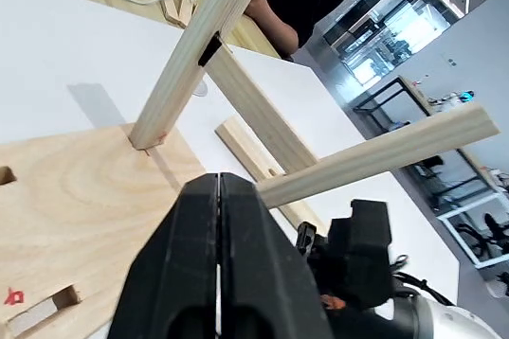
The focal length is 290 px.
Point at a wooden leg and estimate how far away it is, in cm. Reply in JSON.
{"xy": [464, 125], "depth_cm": 16.3}
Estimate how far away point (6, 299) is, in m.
0.161
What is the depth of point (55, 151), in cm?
22.2
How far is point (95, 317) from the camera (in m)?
0.181
